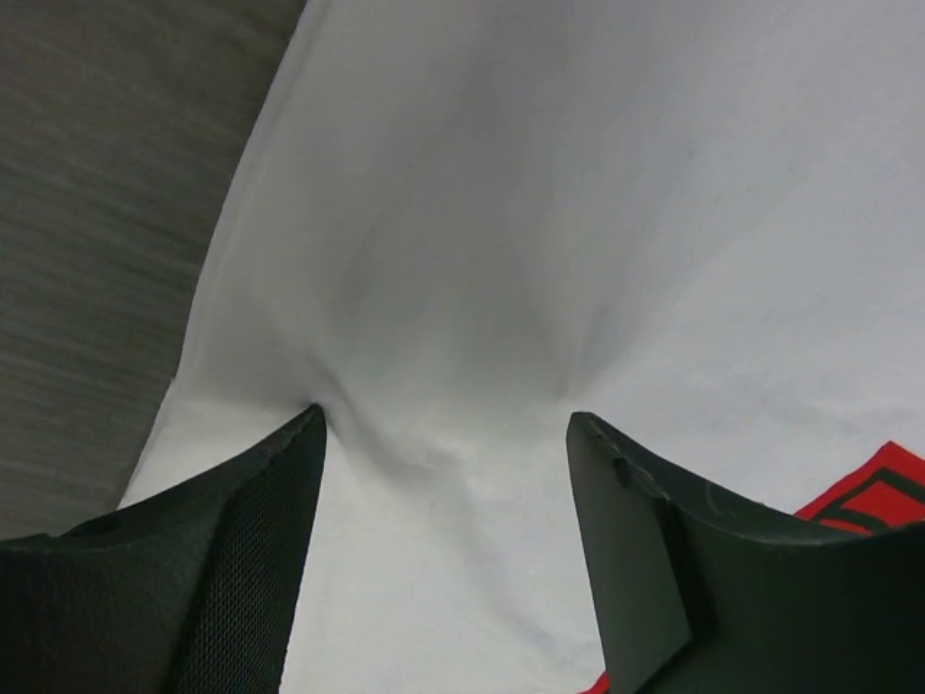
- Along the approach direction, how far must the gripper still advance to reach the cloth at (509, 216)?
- Looks like 2.2 centimetres.
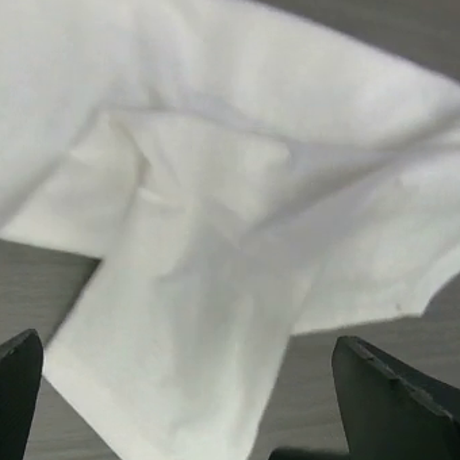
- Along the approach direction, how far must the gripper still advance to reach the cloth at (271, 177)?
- Looks like 22.3 centimetres.
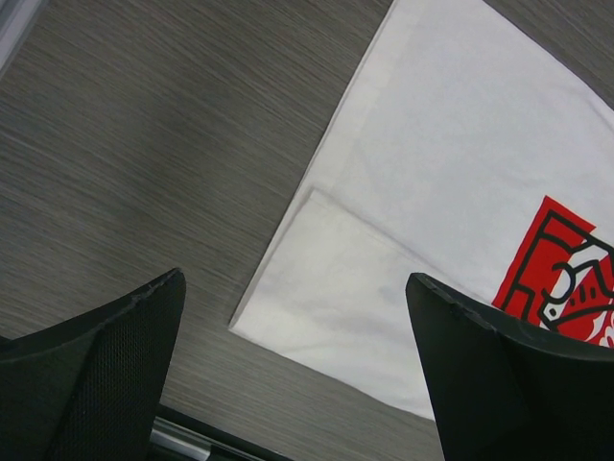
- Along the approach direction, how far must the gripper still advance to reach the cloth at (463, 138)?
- Looks like 20.5 centimetres.
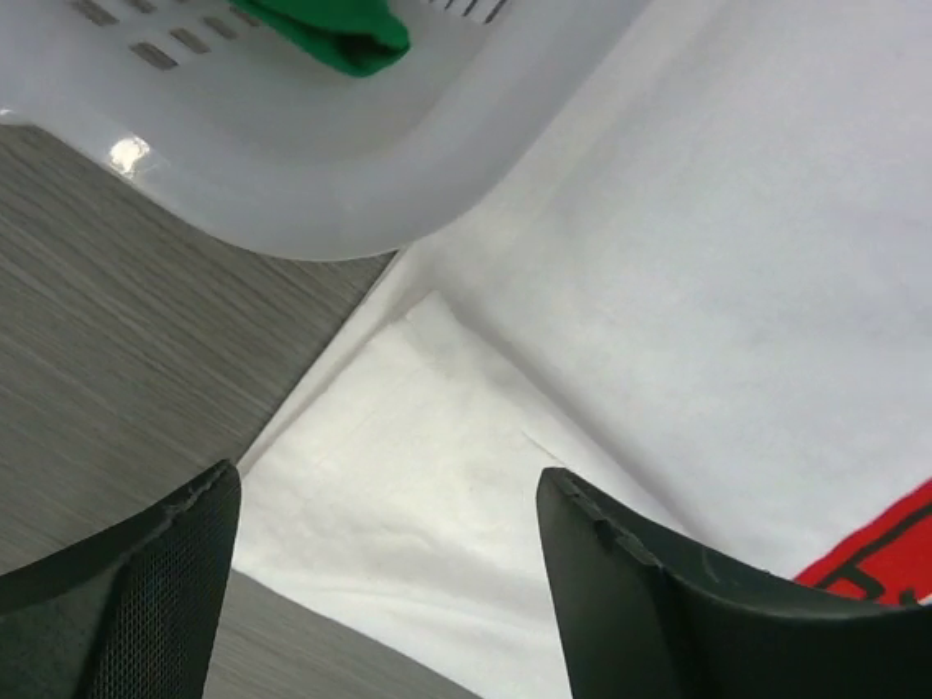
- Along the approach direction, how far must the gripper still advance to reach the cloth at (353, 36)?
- Looks like 4.5 centimetres.
